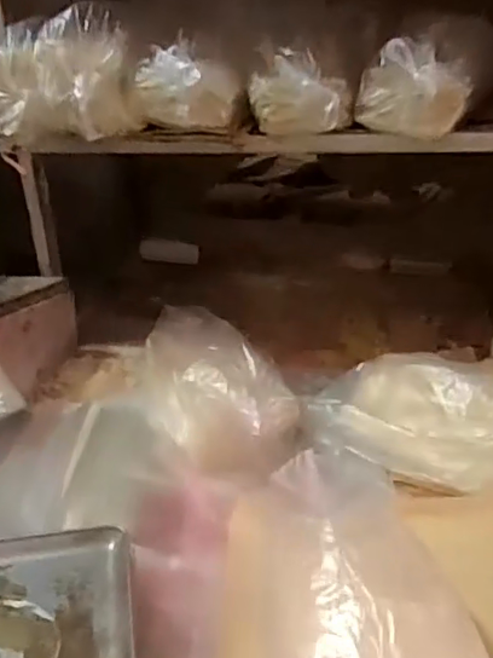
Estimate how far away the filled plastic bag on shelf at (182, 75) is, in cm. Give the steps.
Edge pixels: (133, 83), (242, 83)
Physical size ≈ 14.4 cm
Size in pixels = 242 - 133 = 109 px
Focal length ≈ 680 px
Distance from the camera = focal length · physical size / size in pixels = 680 · 14.4 / 109 = 89.8 cm
